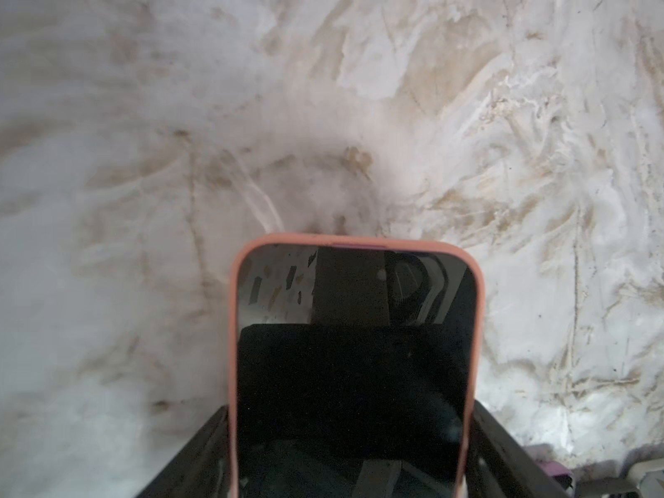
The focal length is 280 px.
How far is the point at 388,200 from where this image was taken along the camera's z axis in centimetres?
11.6

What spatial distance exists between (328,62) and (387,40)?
0.091 ft

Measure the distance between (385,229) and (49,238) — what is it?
0.349 feet

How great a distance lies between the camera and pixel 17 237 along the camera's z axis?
7.9 centimetres

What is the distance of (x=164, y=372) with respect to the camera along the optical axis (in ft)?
0.297

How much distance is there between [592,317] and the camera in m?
0.164

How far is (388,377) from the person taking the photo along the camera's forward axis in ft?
0.256

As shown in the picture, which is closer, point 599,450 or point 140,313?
point 140,313

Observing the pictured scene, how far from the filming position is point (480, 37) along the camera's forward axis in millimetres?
127

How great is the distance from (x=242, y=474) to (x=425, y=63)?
0.153 metres

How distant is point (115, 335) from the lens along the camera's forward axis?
8.6cm

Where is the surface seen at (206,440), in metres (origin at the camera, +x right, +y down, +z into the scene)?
(-0.034, 0.049, 0.075)

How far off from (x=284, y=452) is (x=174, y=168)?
0.284 feet

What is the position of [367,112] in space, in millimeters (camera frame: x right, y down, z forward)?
(14, -50, 111)

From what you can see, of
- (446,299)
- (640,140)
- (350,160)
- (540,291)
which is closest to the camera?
(446,299)

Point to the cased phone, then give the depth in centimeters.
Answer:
(354, 366), 7.8 centimeters

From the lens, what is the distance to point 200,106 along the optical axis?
0.093 m
